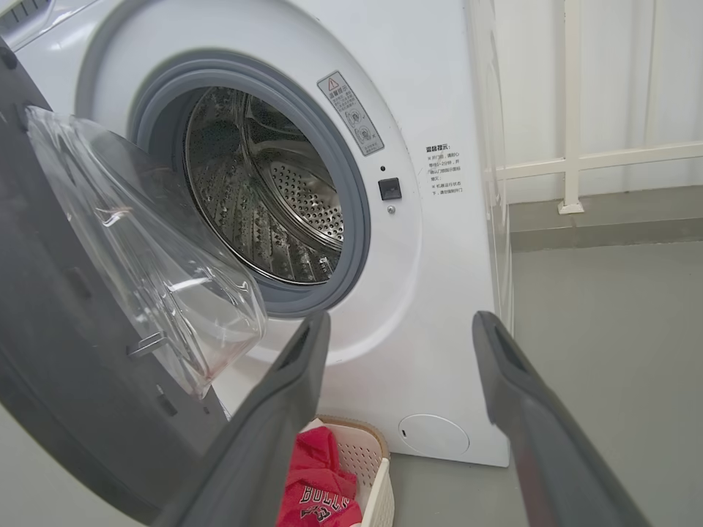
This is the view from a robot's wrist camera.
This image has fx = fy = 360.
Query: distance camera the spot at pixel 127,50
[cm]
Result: Approximately 38.9 centimeters.
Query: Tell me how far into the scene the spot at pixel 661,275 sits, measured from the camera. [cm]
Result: The spot at pixel 661,275 sits about 73.3 centimeters away.
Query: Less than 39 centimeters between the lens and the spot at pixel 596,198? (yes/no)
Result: No.
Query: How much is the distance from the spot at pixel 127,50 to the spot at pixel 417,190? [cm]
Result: It comes to 33.8 centimeters.
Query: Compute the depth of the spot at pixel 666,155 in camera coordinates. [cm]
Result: Around 81.4 centimeters.
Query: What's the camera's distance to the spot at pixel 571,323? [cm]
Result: Its depth is about 67.4 centimeters.
